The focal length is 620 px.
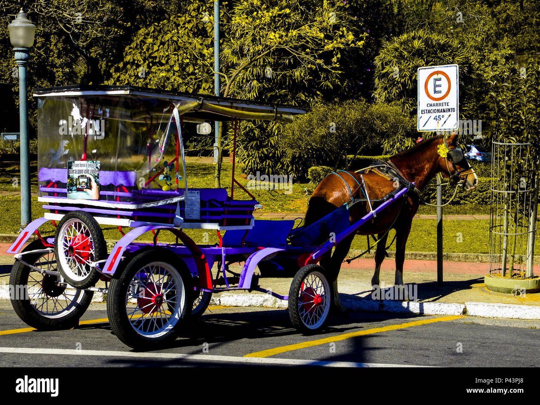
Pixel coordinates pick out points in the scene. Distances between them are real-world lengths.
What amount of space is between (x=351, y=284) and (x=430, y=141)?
8.14 ft

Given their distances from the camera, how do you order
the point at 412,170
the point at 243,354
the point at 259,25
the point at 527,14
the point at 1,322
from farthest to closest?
1. the point at 527,14
2. the point at 259,25
3. the point at 412,170
4. the point at 1,322
5. the point at 243,354

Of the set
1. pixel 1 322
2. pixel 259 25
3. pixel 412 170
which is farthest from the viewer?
pixel 259 25

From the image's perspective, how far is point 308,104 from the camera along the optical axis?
75.5 ft

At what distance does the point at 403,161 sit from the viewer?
8.98 meters

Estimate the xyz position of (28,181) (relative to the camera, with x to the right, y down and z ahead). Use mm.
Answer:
(-4303, -377, 11091)

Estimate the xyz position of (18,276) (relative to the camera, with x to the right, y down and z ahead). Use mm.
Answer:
(-2706, 797, 6693)

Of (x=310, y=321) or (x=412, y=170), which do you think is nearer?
(x=310, y=321)

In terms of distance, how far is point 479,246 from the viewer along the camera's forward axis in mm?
13089

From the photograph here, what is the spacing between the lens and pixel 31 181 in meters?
22.2

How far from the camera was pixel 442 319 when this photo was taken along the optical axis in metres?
8.09

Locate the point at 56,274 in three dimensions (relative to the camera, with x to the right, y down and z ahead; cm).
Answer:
(-225, 77, 658)

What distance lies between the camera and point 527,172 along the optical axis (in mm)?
9229

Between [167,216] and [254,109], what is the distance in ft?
6.01

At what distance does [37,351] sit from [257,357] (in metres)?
2.09

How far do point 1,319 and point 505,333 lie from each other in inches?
238

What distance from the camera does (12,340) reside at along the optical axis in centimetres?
638

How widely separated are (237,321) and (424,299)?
2.76 meters

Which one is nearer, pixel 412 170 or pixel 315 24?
pixel 412 170

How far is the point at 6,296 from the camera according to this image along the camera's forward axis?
9052mm

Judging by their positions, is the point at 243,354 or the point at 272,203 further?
the point at 272,203

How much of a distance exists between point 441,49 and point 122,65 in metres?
13.1

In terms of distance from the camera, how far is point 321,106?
1977cm
